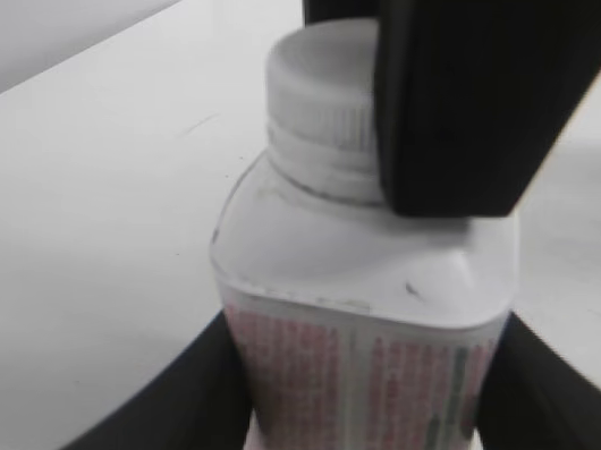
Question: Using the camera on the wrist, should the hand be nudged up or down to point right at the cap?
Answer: up

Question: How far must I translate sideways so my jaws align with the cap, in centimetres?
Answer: left: 0.8 centimetres

